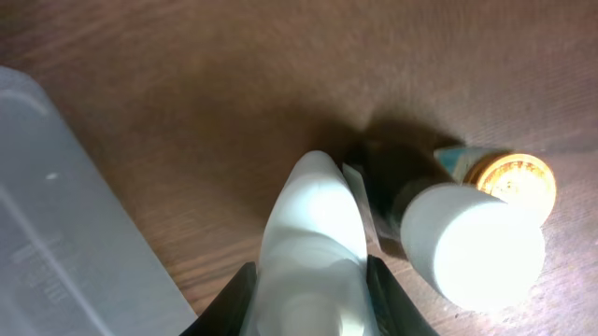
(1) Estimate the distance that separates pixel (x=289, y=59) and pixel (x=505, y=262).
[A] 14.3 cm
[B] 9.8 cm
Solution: A
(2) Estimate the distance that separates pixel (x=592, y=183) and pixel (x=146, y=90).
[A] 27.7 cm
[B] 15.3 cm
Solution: A
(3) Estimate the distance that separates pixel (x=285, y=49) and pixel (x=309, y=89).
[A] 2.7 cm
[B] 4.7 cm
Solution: A
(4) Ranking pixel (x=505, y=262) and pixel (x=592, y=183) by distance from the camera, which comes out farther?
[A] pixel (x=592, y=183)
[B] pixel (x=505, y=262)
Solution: A
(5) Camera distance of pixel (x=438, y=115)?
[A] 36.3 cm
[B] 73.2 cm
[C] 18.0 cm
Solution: C
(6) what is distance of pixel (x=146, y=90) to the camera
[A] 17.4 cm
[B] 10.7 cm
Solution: A
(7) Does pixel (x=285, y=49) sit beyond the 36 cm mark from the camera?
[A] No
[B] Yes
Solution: A
